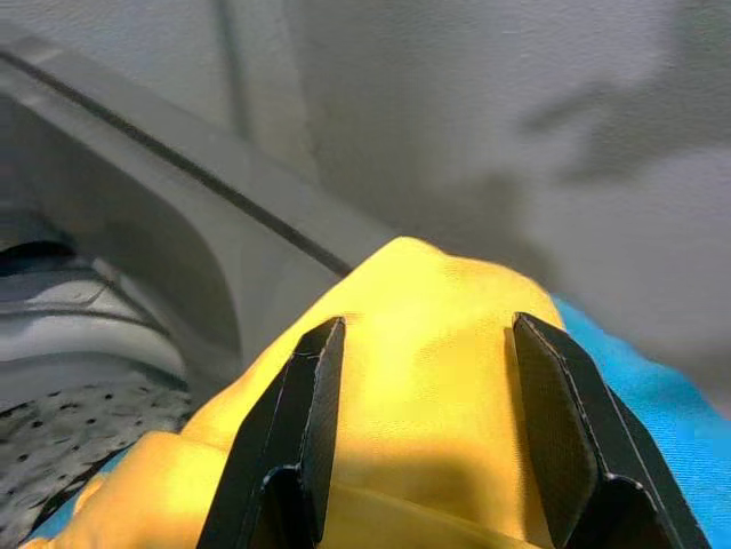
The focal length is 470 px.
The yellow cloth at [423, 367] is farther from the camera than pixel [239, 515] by 5.0 cm.
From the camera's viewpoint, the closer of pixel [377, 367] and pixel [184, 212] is pixel [377, 367].
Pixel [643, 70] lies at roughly 38.2 cm from the camera.
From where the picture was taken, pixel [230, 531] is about 6.2 cm away.
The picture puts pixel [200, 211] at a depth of 15.6 cm.
